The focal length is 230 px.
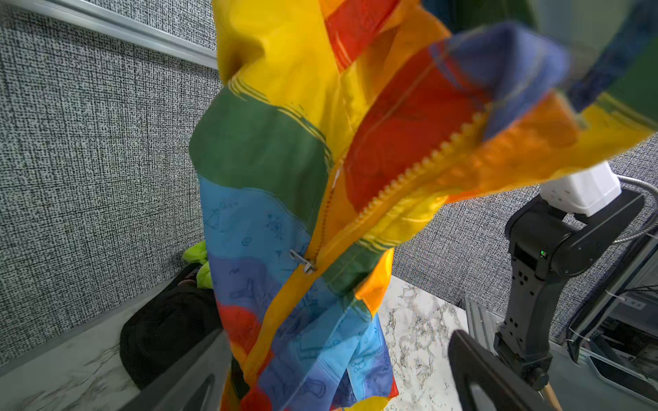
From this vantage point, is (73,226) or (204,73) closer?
(73,226)

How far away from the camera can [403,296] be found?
2.340 feet

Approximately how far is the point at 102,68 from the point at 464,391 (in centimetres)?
56.6

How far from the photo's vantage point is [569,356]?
664 millimetres

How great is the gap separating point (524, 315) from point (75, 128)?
2.495 feet

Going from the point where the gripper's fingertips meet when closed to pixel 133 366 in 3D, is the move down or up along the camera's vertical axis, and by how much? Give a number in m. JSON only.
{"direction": "down", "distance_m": 0.179}

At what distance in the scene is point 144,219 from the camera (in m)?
0.50

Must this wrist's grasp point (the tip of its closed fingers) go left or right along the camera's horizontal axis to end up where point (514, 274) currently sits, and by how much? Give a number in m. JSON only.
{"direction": "right", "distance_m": 0.284}

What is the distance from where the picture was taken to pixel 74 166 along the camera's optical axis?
1.223 feet

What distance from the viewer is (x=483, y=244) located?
2.409 ft

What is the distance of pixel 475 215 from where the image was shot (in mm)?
722

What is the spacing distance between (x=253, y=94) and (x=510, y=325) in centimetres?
51.4

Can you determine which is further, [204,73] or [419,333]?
[419,333]

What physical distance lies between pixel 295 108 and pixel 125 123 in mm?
467

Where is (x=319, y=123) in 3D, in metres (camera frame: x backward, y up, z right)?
(-0.126, 0.044, -0.009)

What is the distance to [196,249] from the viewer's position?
53.0 cm

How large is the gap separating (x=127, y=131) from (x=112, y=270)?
0.873ft

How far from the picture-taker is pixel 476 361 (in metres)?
0.07

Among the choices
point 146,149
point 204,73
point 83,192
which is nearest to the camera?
point 83,192

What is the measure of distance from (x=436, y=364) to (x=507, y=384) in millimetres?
579

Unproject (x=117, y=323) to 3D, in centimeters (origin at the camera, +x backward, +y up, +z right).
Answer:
(-43.0, -19.9, -41.3)

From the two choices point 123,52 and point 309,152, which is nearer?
point 309,152

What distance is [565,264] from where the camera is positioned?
286mm

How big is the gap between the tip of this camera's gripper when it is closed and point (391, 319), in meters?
0.58

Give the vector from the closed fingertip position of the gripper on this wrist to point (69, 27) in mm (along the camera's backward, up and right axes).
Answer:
(-224, 287, -368)

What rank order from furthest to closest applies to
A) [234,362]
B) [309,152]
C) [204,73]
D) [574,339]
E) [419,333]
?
[574,339], [419,333], [204,73], [234,362], [309,152]

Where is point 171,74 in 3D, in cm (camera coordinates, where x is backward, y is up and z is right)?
(-44.5, 24.6, -32.1)
